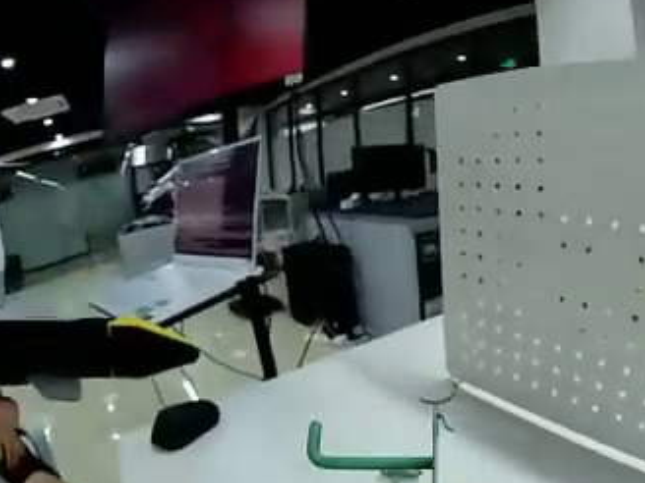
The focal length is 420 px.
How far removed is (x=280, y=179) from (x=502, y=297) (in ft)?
19.61

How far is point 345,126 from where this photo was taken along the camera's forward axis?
553.1cm

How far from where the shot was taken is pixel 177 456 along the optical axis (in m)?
0.42

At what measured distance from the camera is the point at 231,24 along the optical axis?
628 mm

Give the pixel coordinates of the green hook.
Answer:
(372, 462)

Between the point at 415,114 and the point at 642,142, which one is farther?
the point at 415,114

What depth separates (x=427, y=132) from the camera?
4.42 m

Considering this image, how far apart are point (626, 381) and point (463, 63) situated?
424.9cm

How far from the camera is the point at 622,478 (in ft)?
0.84

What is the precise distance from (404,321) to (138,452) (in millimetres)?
2126

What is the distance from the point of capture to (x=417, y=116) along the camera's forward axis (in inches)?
178.11

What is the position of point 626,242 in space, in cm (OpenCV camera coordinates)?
(24.0, -0.6, 26.9)

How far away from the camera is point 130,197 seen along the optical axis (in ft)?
17.98

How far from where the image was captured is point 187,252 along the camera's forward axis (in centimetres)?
92.3

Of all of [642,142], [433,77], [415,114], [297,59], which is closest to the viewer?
[642,142]

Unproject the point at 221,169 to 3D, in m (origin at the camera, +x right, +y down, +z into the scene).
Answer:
(-0.213, -0.148, 0.834)

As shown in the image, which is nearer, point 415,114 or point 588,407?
point 588,407

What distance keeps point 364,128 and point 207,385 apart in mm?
3953
